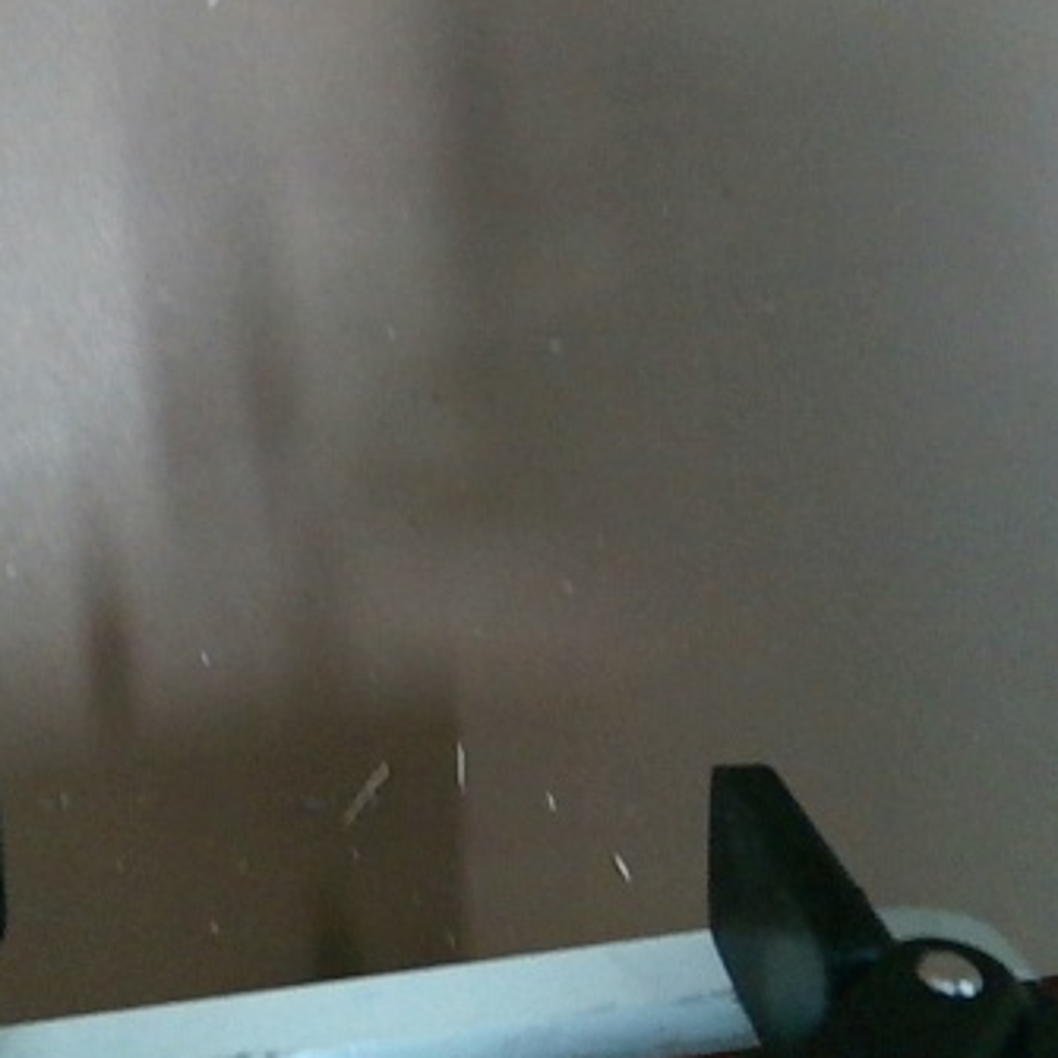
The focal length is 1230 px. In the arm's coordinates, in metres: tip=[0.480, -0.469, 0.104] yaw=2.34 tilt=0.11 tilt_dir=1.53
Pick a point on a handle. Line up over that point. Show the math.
Handle: pixel (361, 1018)
Where the gripper would land: (345, 555)
Gap right in the picture ≈ 0.000 m
Gap up in the picture ≈ -0.015 m
Picture right, in the arm's axes = (cos(yaw), sin(yaw)) = (cos(2.34), sin(2.34)) = (-0.696, 0.718)
Picture up, in the arm's axes = (-sin(yaw), cos(yaw)) = (-0.718, -0.696)
Move = gap right · picture right + gap up · picture up = 0.000 · (-0.696, 0.718) + (-0.015) · (-0.718, -0.696) = (0.011, 0.010) m
Goal = tip + move = (0.480, -0.469) + (0.011, 0.010) = (0.491, -0.459) m
Length of the move = √(0.011² + 0.010²) = 0.015 m
Already lined up (within 0.02 m)? 0.015 < 0.02, so yes
